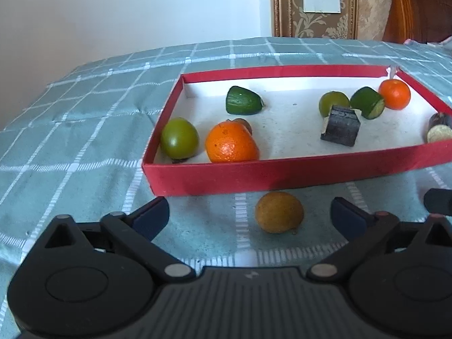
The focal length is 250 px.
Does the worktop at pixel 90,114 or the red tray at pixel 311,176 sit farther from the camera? the worktop
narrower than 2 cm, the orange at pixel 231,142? no
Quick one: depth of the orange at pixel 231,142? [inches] 7.0 in
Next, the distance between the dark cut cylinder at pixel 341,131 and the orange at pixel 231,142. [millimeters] 101 mm
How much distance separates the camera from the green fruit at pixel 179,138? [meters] 0.201 m
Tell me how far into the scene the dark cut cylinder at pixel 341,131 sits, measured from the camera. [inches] 8.4 in
